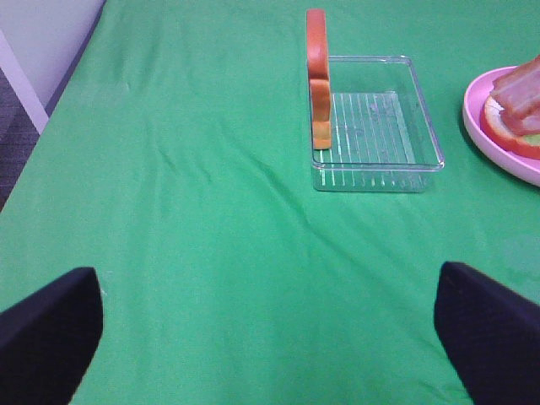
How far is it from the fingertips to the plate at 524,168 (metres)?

It's 0.422 m.

